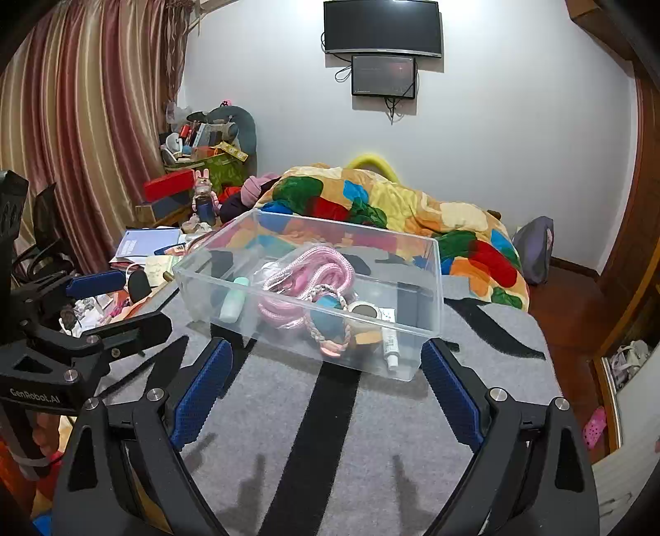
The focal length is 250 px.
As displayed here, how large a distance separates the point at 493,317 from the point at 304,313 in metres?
0.248

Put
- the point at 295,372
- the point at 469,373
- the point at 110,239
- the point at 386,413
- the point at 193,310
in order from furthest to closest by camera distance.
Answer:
1. the point at 110,239
2. the point at 193,310
3. the point at 295,372
4. the point at 386,413
5. the point at 469,373

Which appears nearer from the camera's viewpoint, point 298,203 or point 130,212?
point 298,203

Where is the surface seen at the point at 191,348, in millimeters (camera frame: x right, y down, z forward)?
(-142, 80, 238)

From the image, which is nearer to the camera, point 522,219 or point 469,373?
point 469,373

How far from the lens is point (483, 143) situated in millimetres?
1232

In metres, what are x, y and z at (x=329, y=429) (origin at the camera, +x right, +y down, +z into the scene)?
(0.004, 0.124, 0.176)

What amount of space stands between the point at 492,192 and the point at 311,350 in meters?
1.748

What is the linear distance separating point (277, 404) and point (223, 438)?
2.23 inches

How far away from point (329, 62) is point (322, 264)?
166.7cm

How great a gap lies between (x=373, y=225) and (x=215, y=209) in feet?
2.583

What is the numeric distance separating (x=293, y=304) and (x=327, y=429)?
0.347 ft

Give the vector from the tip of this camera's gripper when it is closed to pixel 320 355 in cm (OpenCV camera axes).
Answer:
(-0.5, 3.9, 9.9)

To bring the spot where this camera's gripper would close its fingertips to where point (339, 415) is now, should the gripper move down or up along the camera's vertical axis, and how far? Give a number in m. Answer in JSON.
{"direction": "down", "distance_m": 0.080}

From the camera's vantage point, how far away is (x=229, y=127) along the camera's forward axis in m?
1.528

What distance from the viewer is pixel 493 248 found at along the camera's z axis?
2.007ft

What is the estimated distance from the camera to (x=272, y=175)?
3.674 feet

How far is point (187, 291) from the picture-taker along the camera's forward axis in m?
0.242

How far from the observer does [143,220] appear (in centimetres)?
102.8

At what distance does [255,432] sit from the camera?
0.561 ft

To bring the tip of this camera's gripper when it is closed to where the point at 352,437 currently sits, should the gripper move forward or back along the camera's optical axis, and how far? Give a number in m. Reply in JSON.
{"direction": "forward", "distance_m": 0.041}

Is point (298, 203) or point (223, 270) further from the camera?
point (298, 203)

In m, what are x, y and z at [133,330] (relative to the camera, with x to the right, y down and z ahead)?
(-0.095, 0.028, 0.099)

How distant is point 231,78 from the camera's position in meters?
1.440

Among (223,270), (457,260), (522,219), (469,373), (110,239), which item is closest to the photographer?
(469,373)

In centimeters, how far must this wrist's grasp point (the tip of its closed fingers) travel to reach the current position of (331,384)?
10.4

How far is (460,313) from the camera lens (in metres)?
0.283
